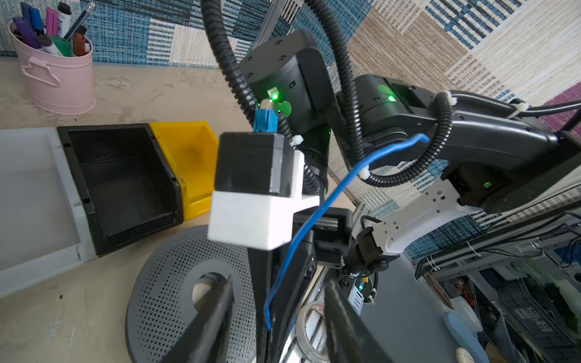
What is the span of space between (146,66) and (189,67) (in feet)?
0.527

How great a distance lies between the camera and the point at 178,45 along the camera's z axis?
641 millimetres

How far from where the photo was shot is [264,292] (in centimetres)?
14.0

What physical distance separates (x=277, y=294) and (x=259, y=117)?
0.365 ft

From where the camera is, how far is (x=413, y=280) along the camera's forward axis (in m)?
0.703

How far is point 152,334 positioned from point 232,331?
3.93 inches

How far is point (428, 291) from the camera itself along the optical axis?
712 millimetres

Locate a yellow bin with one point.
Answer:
[188, 163]

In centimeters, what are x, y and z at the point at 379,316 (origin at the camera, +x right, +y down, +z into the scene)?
(26.6, 34.8, 53.4)

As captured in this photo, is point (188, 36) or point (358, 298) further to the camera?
point (188, 36)

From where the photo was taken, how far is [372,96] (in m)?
0.190

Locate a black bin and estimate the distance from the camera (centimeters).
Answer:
(119,182), 37.3 centimeters

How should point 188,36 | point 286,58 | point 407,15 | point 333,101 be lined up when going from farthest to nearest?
point 188,36 > point 407,15 > point 333,101 > point 286,58

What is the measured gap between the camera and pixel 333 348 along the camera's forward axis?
74 mm

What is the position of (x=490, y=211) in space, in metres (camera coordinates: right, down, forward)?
(0.302, 0.048, 0.288)

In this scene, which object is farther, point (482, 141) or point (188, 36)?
point (188, 36)

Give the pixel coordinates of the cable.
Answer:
(314, 216)

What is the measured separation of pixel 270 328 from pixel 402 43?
74.6 centimetres

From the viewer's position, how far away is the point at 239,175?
8.3 cm
